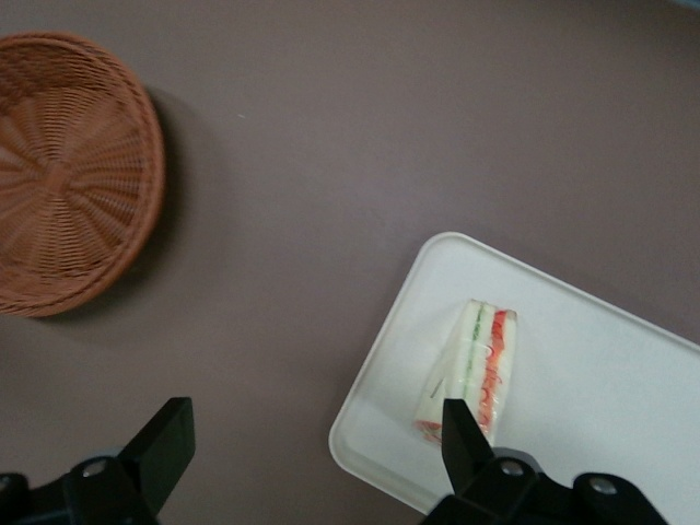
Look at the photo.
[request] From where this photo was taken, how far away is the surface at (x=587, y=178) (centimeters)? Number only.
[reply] 41.8
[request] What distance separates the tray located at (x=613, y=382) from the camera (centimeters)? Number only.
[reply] 40.8
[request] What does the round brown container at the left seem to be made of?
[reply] It seems to be made of woven wicker.
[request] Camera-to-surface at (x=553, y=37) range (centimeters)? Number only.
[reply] 42.7
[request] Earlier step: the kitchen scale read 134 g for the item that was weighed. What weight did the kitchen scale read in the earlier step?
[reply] The kitchen scale read 134 g.
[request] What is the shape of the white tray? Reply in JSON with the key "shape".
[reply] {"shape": "rectangle with rounded corners"}
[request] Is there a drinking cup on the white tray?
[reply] No, there is no cup on the white tray.
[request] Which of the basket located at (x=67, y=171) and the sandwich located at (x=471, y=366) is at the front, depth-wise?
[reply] sandwich
